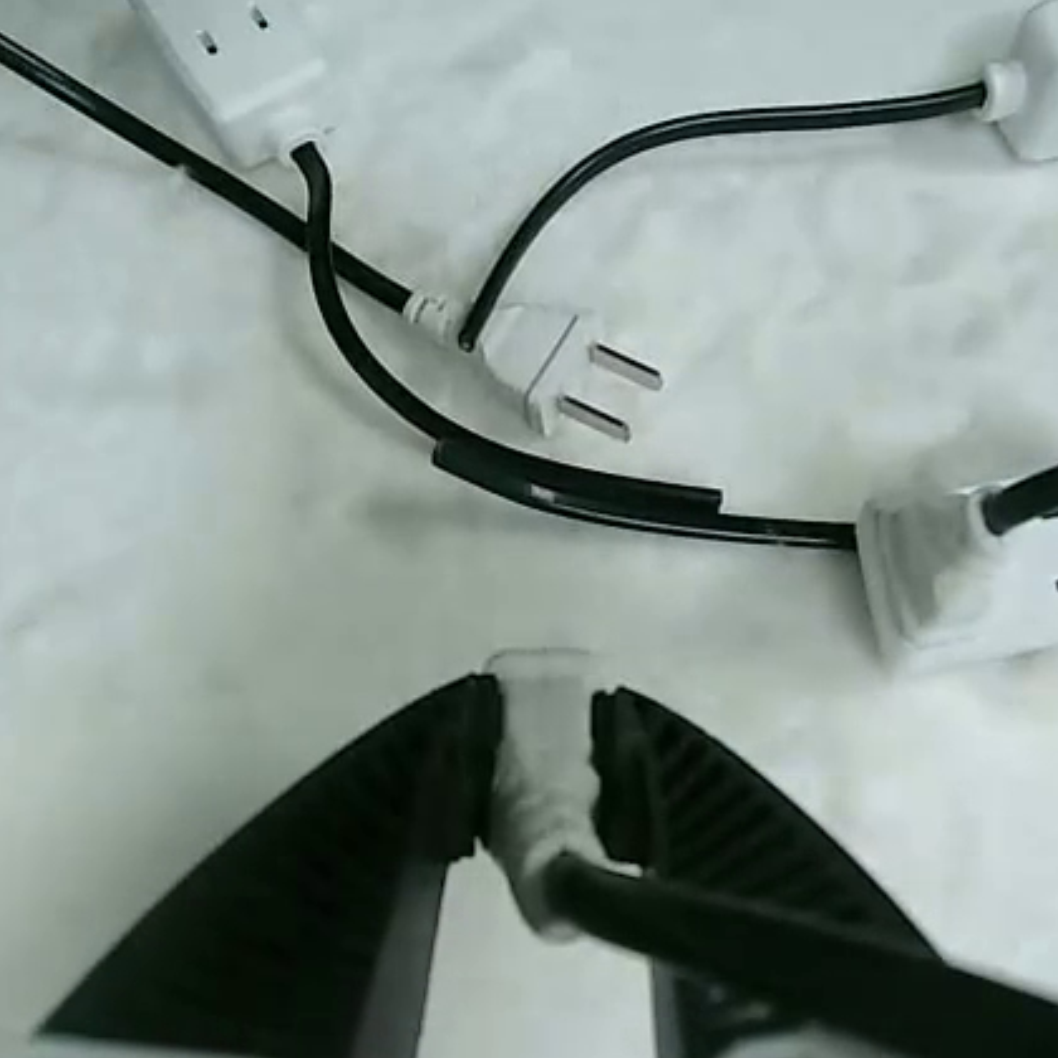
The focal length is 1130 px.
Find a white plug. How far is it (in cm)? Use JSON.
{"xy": [535, 787], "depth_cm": 12.0}
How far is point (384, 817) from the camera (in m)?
0.11
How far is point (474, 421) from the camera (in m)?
0.23
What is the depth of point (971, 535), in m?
0.17
